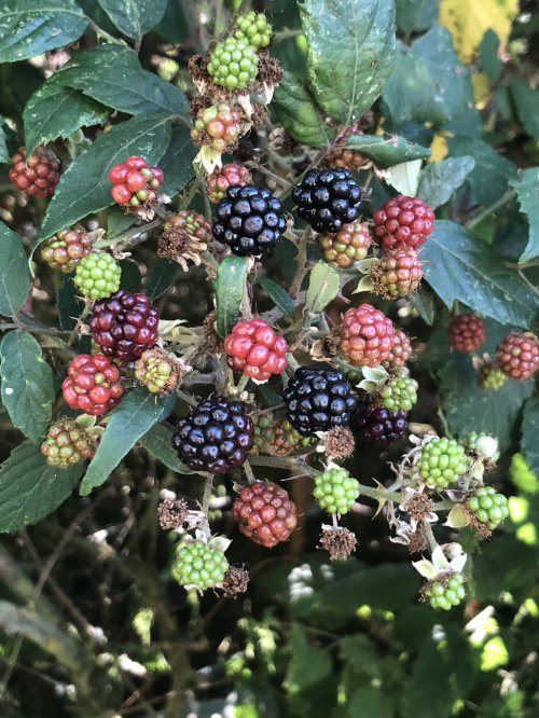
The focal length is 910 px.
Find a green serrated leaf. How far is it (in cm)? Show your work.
Pixel: (97, 166)
Opposite edges: (32, 250), (164, 113)
Size in the image = √((164 - 32)² + (250 - 113)²) = 190 px
Actual size ≈ 4.9 cm
Depth = focal length × actual size / size in the image = 910 × 4.9 / 190 = 23.5 cm
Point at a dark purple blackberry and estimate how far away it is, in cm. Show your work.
Pixel: (213, 436)
Opposite edges: (178, 456), (248, 416)
Size in the image = √((248 - 178)² + (456 - 416)²) = 81 px
Actual size ≈ 1.9 cm
Depth = focal length × actual size / size in the image = 910 × 1.9 / 81 = 21.3 cm
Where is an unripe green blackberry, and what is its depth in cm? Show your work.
Pixel: (198, 565)
Opposite edges: (176, 558), (225, 572)
Size in the image = √((225 - 176)² + (572 - 558)²) = 51 px
Actual size ≈ 1.2 cm
Depth = focal length × actual size / size in the image = 910 × 1.2 / 51 = 21.4 cm
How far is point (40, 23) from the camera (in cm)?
24.9
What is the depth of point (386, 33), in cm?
23.7
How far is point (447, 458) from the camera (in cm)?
22.0
